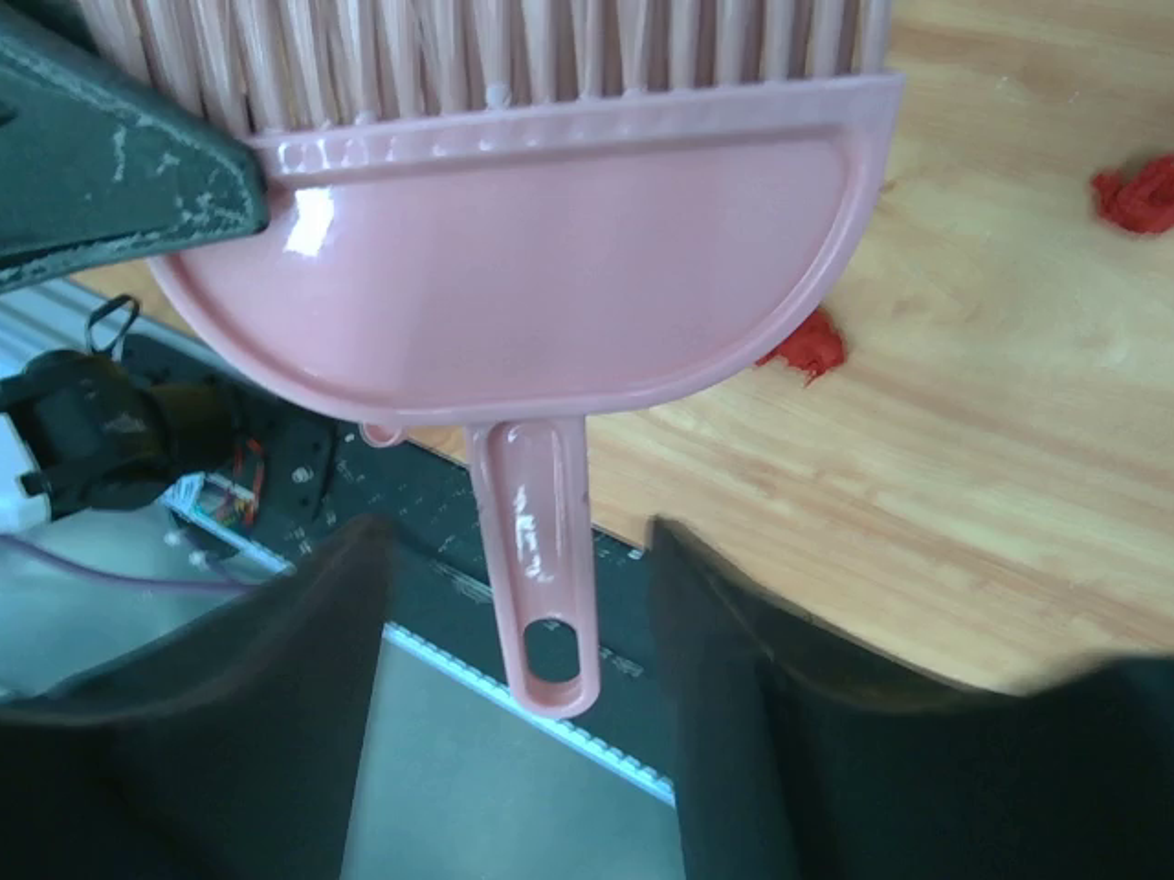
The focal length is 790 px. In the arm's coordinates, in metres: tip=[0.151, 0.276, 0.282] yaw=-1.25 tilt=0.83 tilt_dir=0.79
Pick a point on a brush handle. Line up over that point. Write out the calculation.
Brush handle: at (540, 569)
Where the gripper would land: (496, 525)
Error right in the image ≈ 0.005 m
Error up in the image ≈ -0.011 m
Image right, in the arm's axes = (cos(yaw), sin(yaw)) = (cos(-1.25), sin(-1.25)) = (0.315, -0.949)
Image up, in the arm's axes = (-sin(yaw), cos(yaw)) = (0.949, 0.315)
Move = error right × image right + error up × image up = 0.005 × (0.315, -0.949) + (-0.011) × (0.949, 0.315) = (-0.009, -0.008) m
Target = tip + move = (0.151, 0.276) + (-0.009, -0.008) = (0.142, 0.268) m
Length of the move = √((-0.009)² + (-0.008)²) = 0.012 m
Lined up already (within 0.02 m)? 0.012 < 0.02, so yes
